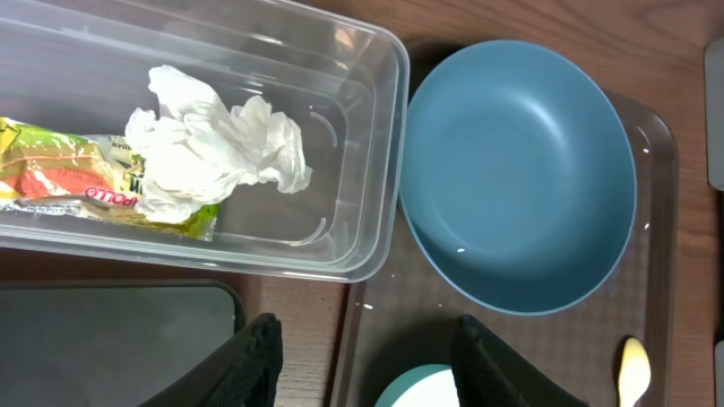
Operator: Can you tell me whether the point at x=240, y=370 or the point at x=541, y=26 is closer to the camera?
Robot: point at x=240, y=370
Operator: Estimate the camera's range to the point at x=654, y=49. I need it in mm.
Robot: 381
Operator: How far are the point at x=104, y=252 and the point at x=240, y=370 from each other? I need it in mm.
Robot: 117
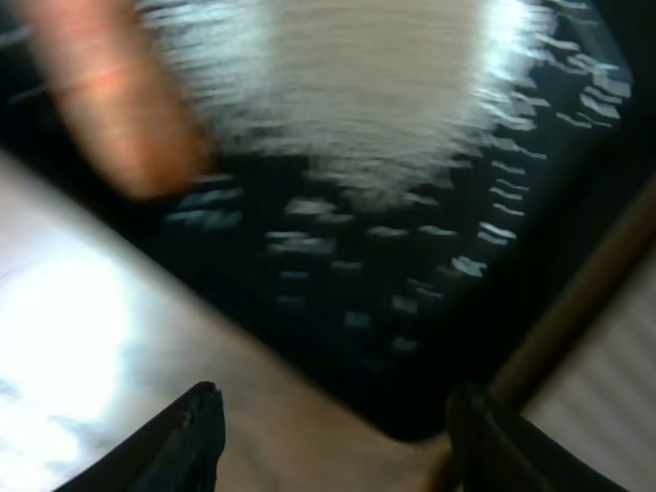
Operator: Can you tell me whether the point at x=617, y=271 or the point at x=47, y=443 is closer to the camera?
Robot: point at x=47, y=443
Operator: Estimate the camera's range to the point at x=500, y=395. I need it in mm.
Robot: 211
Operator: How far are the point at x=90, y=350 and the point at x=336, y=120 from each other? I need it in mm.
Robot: 118
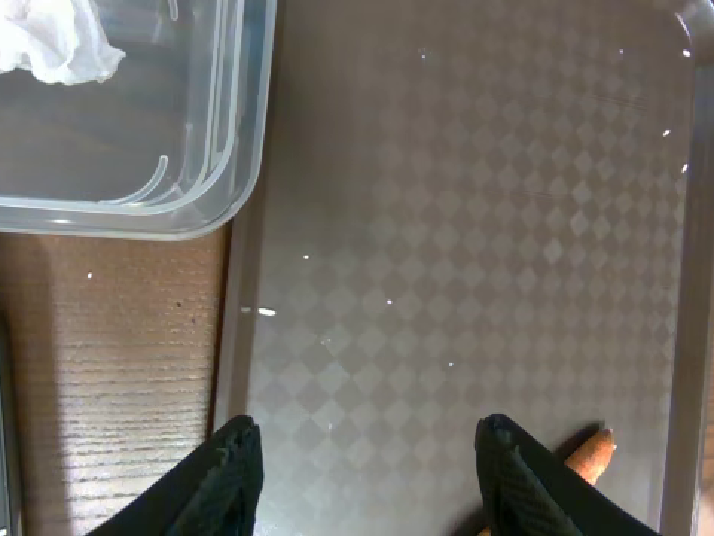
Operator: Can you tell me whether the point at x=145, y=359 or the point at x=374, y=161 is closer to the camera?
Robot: point at x=145, y=359
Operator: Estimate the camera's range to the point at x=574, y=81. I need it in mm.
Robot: 274
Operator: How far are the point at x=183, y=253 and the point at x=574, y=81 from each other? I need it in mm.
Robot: 234
